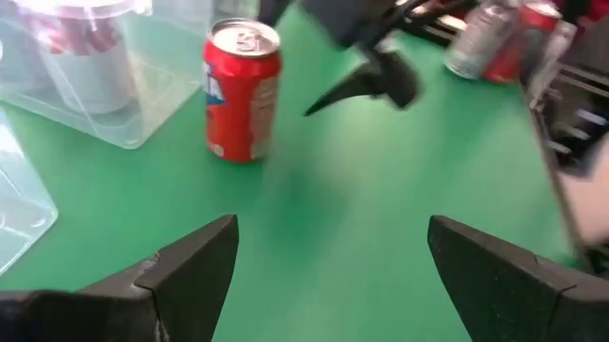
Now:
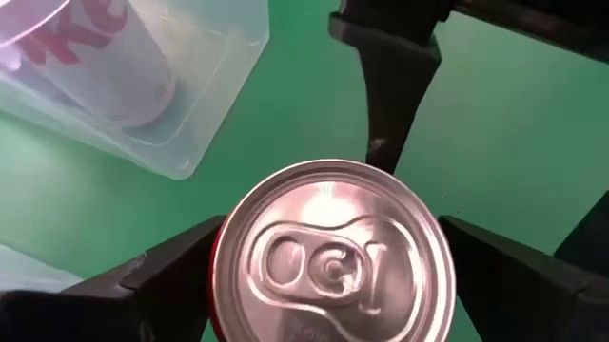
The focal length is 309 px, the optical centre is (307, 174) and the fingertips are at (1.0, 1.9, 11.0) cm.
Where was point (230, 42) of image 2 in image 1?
[176, 79]
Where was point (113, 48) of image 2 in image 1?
[108, 55]
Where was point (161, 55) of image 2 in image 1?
[129, 75]
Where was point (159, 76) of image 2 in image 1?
[127, 85]
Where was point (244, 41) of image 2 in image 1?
[186, 80]
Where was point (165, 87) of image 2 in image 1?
[126, 95]
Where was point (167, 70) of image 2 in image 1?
[131, 86]
